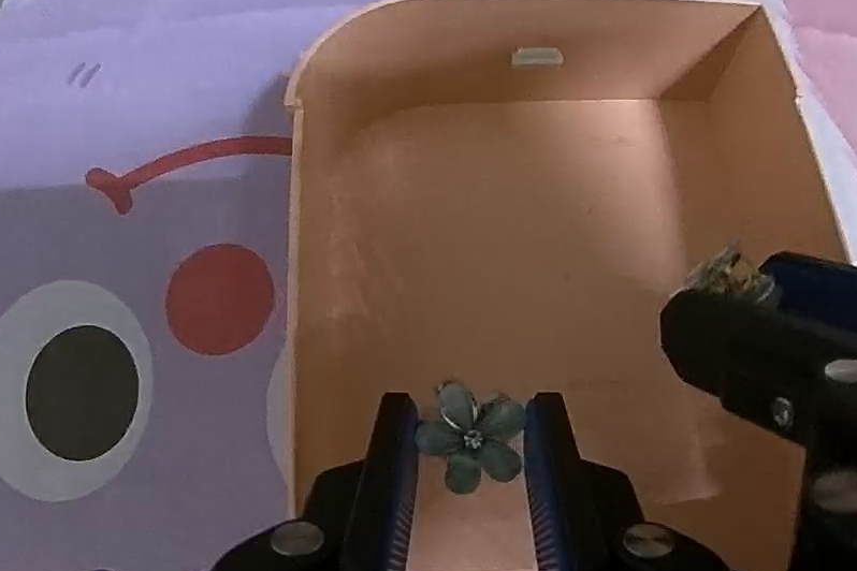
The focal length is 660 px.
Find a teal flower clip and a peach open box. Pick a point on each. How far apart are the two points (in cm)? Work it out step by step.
Teal flower clip: at (470, 435), depth ≈ 12.1 cm
Peach open box: at (347, 209), depth ≈ 18.8 cm
Difference across the image ≈ 5.8 cm
Depth difference = 18.8 − 12.1 = 6.7 cm
Distance = √(difference across the image² + depth difference²) = √(5.8² + 6.7²) = 8.9 cm
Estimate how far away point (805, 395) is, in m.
0.08
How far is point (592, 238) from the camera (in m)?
0.19
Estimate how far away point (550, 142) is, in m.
0.20
